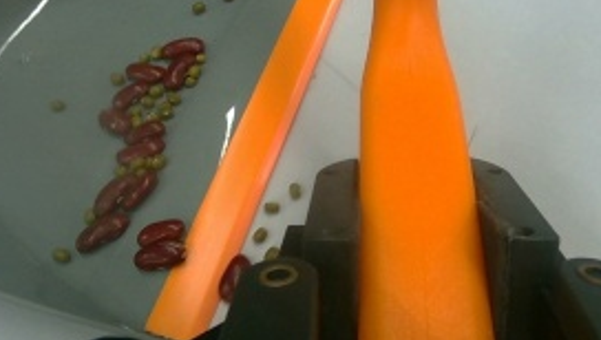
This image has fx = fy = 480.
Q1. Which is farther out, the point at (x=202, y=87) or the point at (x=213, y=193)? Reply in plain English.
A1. I'd go with the point at (x=202, y=87).

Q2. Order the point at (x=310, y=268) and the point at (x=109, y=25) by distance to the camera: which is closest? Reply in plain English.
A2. It looks like the point at (x=310, y=268) is nearer.

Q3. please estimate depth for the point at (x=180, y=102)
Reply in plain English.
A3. Roughly 7.9 in.

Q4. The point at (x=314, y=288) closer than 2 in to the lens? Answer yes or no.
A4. no

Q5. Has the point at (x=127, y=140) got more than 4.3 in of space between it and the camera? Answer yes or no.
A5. yes

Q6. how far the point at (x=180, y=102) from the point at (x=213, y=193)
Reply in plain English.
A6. About 2.0 in, straight-line.

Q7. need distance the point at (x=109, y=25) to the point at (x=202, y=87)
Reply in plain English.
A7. Just about 2.5 in.

